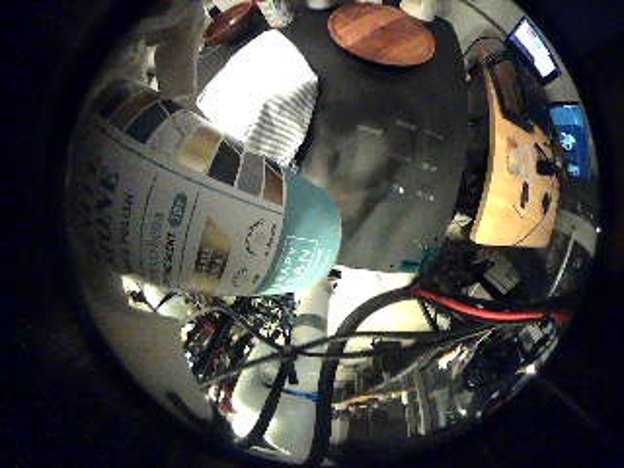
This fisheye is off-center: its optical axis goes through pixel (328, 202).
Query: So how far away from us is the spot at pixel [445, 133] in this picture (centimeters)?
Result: ~27.6 cm.
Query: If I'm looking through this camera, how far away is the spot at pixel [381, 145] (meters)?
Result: ~0.295 m.
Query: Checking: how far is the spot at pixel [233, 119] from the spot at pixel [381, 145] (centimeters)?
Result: ~34.4 cm.
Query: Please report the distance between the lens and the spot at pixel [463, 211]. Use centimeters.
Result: ~79.7 cm.
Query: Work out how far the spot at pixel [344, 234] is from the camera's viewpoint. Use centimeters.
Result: ~33.2 cm.
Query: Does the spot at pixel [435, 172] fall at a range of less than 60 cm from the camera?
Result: Yes.
